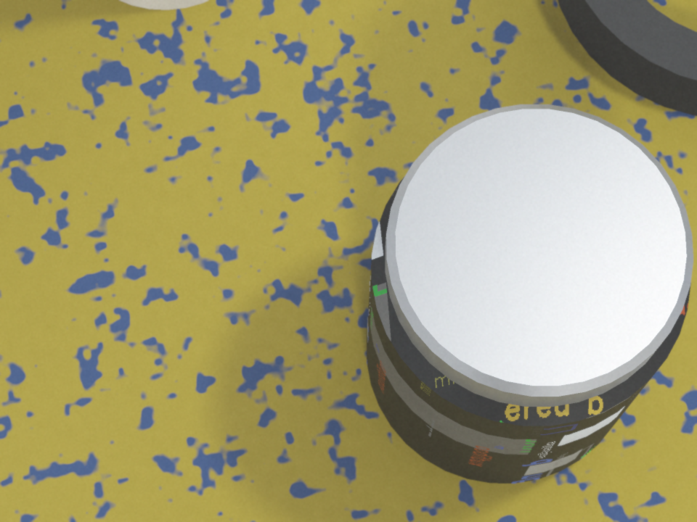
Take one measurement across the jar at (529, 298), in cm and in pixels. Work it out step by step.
Physical size ≈ 7.4 cm
Opposite edges: (394, 191), (642, 388)
Size in pixels = √((642 − 394)² + (388 − 191)²) = 317 px
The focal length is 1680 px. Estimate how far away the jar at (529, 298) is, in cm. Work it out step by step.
Distance = focal length × physical size / size in pixels = 1680 × 7.4 / 317 = 39.2 cm
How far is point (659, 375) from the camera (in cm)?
47.9
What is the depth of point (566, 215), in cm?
38.0
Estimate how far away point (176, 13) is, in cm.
51.1
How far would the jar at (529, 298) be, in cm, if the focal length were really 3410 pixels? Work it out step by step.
Distance = focal length × physical size / size in pixels = 3410 × 7.4 / 317 = 79.6 cm
